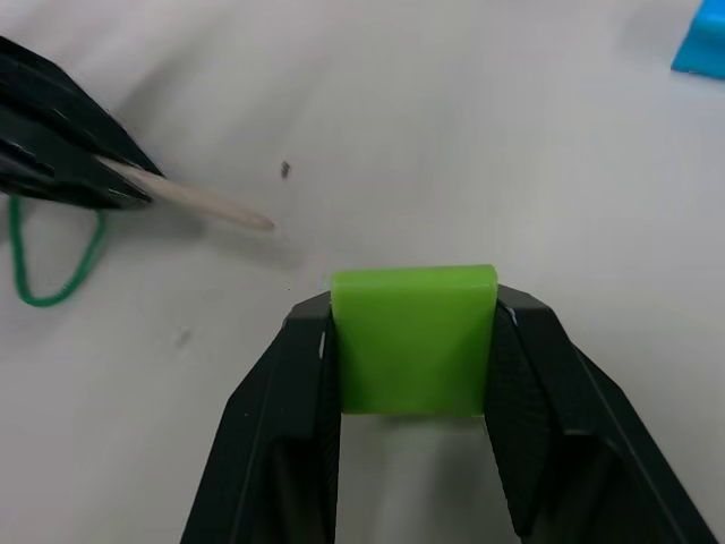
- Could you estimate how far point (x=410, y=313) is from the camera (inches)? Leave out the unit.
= 3.1
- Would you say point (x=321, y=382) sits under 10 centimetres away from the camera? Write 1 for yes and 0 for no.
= 1
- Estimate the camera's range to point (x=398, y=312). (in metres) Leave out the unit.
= 0.078
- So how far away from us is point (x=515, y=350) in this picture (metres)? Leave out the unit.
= 0.069
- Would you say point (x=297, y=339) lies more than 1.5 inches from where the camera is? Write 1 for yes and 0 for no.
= 1
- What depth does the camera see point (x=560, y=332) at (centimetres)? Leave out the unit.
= 6.8
